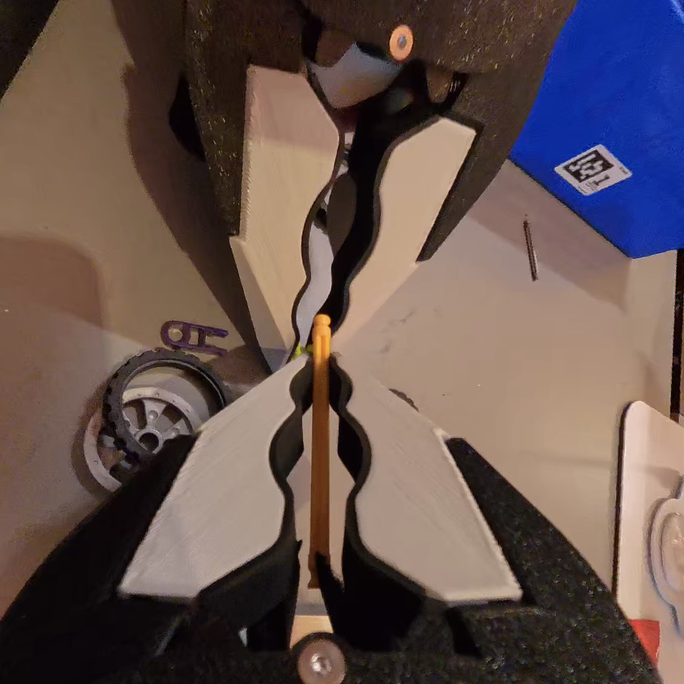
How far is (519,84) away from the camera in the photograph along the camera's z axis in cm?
12.6

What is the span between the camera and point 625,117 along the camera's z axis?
10.33 inches

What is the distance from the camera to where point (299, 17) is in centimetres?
10.3

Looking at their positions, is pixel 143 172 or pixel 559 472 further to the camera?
pixel 559 472

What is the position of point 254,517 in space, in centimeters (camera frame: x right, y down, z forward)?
(-1.6, 3.2, 7.1)

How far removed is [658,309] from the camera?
41.4 cm

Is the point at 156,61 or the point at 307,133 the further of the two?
the point at 156,61

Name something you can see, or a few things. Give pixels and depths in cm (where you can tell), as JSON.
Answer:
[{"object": "connector", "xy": [301, 349]}, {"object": "thin orange rod", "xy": [320, 446], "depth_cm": 12.3}, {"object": "blue bin", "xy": [658, 94], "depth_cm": 24.5}, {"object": "white board", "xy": [643, 462], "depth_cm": 34.1}]

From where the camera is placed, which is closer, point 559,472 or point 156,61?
point 156,61

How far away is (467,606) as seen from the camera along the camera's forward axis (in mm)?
58

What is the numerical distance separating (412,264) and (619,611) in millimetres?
114

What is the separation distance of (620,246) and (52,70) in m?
0.405

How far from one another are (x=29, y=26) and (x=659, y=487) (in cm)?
48.2

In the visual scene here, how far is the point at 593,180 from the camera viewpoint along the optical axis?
31.5 centimetres

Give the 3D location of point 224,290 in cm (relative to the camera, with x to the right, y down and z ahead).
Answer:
(-4.9, -1.9, 17.2)

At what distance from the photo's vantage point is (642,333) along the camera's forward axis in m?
0.387

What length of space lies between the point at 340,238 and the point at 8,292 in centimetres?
11.6

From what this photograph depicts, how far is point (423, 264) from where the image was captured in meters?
0.244
